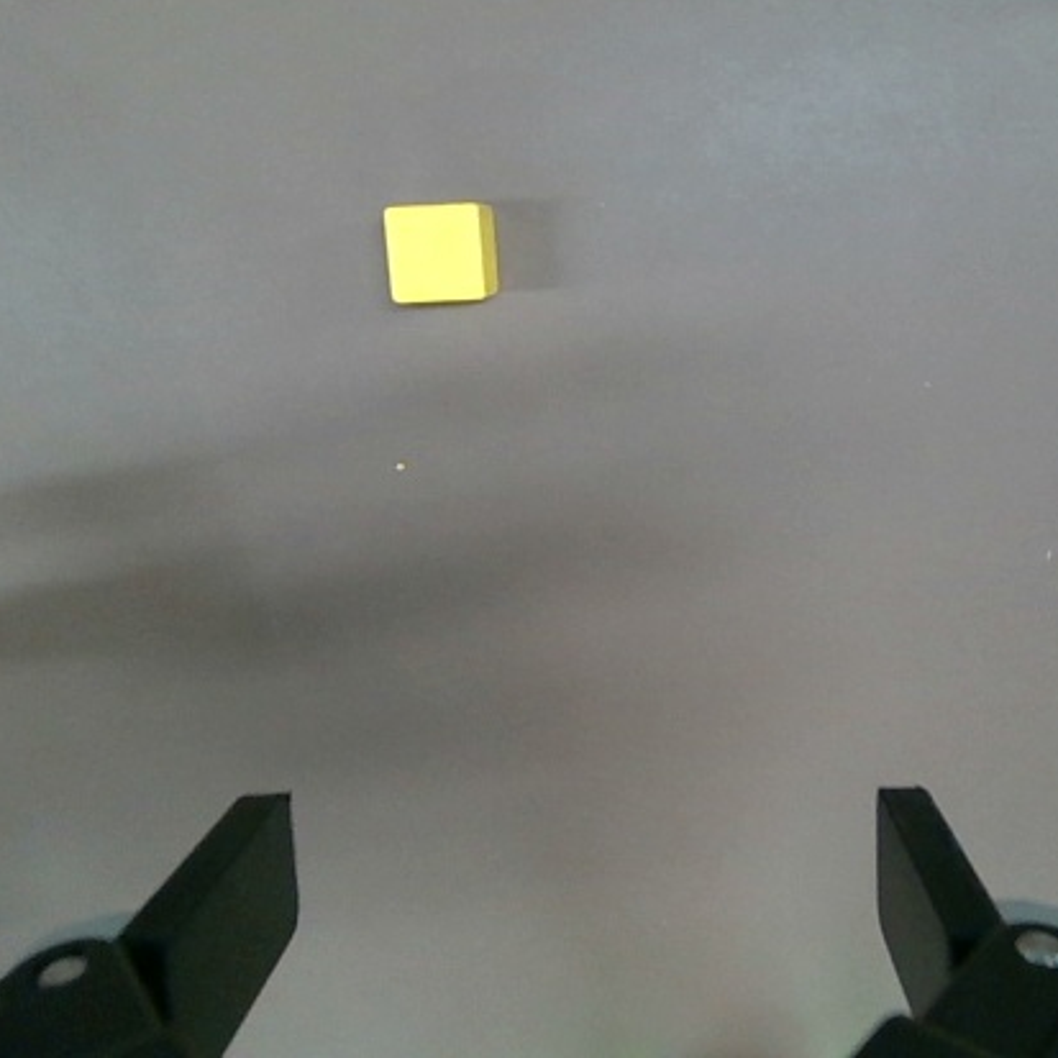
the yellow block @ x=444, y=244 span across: 55 mm
